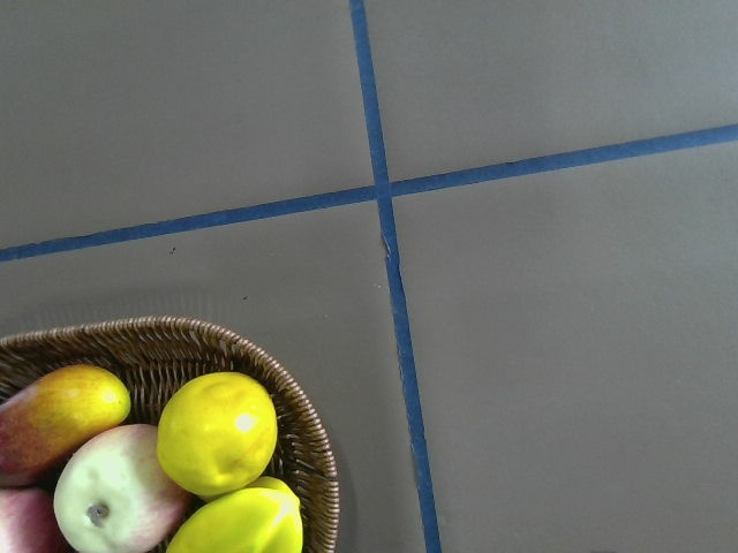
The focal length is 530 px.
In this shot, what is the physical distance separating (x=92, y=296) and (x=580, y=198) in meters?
0.356

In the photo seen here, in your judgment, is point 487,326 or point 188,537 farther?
point 487,326

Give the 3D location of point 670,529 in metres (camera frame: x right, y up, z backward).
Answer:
(0.194, -0.165, -0.344)

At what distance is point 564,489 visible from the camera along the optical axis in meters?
0.353

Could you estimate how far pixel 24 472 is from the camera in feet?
1.114

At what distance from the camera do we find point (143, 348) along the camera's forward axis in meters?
0.366

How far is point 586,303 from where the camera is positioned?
351 mm

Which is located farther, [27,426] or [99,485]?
[27,426]

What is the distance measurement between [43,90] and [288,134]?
198 mm

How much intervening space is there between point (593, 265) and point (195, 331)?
0.262 m

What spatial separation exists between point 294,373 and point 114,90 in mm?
249

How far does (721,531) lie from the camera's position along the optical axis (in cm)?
33.9

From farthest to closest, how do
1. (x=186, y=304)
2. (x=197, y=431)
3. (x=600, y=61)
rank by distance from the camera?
(x=186, y=304)
(x=600, y=61)
(x=197, y=431)

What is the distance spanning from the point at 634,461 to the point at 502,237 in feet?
0.556

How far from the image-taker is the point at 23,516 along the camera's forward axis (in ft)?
1.115

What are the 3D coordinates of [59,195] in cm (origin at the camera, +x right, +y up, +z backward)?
(-23.5, 6.0, -40.3)

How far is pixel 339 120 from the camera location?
373 mm

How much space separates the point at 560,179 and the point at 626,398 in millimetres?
150

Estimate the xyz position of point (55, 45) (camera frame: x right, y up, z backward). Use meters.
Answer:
(-0.239, 0.174, -0.403)

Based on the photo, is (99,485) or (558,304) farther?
(558,304)

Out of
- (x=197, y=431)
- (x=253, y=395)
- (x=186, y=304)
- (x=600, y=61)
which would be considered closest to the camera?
(x=197, y=431)

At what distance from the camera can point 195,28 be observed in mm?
388

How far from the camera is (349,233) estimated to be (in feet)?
1.220
